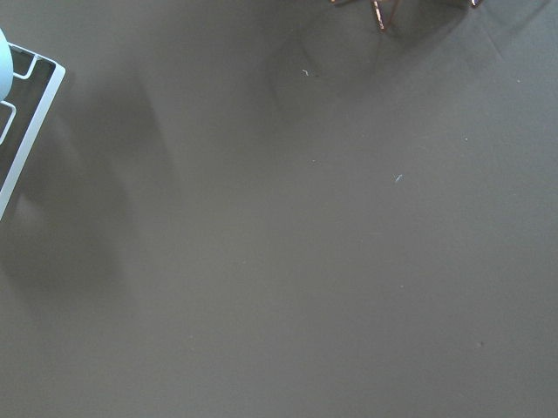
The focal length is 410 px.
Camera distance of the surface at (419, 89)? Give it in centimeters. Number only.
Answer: 38.9
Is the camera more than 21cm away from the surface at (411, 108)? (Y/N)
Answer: Y
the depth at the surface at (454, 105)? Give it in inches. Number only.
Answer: 15.2
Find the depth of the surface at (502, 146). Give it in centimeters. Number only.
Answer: 38.0
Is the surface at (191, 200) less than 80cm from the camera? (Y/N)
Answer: Y
